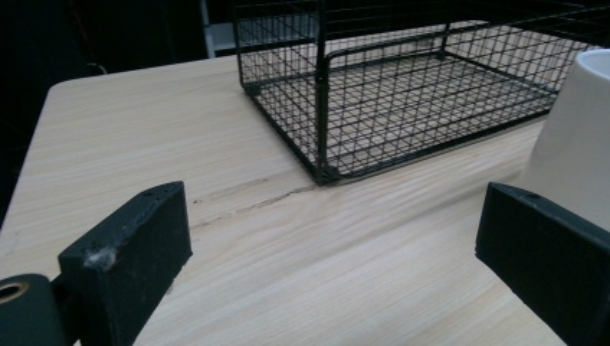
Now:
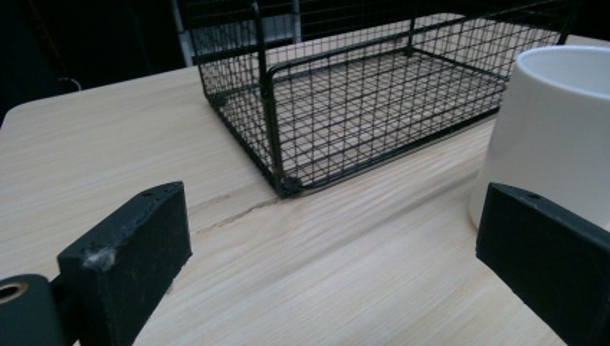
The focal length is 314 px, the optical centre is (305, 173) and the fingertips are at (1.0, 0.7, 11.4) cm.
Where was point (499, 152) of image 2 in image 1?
[545, 156]
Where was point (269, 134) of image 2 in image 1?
[317, 121]
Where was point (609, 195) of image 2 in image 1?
out of view
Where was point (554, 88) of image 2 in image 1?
out of view
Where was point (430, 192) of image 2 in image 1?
[467, 190]
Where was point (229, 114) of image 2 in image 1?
[266, 103]
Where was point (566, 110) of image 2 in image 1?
out of view
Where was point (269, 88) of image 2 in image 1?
[325, 73]
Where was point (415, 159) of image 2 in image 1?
[450, 157]
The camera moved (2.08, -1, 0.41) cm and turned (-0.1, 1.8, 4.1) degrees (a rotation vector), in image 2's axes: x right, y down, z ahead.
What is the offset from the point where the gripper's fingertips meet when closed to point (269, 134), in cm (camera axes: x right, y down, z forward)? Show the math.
Same point in image 1: (317, 121)
Lens distortion: small
Corrected for the turn = (317, 121) rotated by (0.1, -1.8, -4.1) degrees = (303, 120)
Parallax in x = 303 - 269 = 34 px
Pixels from centre = 303 - 305 = -2 px
Depth = (focal length * move right - pixels from centre * move ahead) / parallax = (314 * 2.08 - (-2) * 0.41) / 34 = (653.12 - (-0.82)) / 34 = 653.94 / 34 = 19.2 cm
Right of the camera = (x - centre x) * depth / focal length = (269 - 305) * 19.2 / 314 = -2.2 cm
Down from the camera = (y - centre y) * depth / focal length = (134 - 173) * 19.2 / 314 = -2.4 cm
Offset = (right, down, depth) - fingertips = (-2.2, -2.4, 19.2) - (1.0, 0.7, 11.4) = (-3.2, -3.1, 7.8) cm
Between the fingers? no
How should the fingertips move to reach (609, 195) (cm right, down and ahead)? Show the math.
Same point in image 1: out of view, so can't triangulate
Depth ≈ 14.0 cm
Right of the camera = (x - centre x) * depth / focal length = (609 - 305) * 14.0 / 314 = 13.6 cm
Down from the camera = (y - centre y) * depth / focal length = (195 - 173) * 14.0 / 314 = 1.0 cm
Offset = (right, down, depth) - fingertips = (13.6, 1.0, 14.0) - (1.0, 0.7, 11.4) = (12.6, 0.3, 2.6) cm
Between the fingers? no
